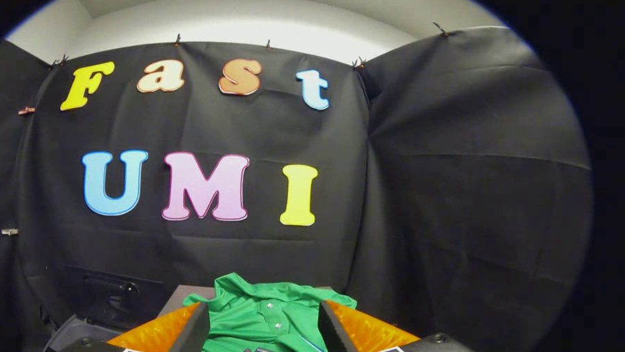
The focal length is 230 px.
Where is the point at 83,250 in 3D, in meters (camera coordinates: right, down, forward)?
(-0.978, 0.329, 0.552)

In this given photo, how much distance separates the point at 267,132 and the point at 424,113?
2.270ft

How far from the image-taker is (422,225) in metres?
0.777

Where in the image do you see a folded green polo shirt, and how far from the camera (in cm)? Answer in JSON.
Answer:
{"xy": [264, 328], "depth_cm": 26.9}

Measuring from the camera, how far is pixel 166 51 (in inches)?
33.74

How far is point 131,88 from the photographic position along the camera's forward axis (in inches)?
30.07

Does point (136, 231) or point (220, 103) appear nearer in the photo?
point (136, 231)

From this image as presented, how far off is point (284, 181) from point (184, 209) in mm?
451

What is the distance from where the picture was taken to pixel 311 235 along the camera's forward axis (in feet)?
3.280

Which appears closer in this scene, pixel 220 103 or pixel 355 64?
pixel 220 103

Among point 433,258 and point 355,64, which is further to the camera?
point 355,64

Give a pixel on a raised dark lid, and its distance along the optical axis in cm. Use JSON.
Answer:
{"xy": [111, 297], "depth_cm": 32.8}

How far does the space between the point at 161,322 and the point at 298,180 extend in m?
0.949

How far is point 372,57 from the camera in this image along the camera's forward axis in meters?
1.309

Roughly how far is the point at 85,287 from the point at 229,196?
0.689 m

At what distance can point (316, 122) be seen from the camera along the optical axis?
3.621 ft

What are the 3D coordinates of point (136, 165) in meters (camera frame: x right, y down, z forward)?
(-0.720, -0.081, 0.745)

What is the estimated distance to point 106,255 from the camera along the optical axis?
0.609m

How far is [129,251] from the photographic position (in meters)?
0.665
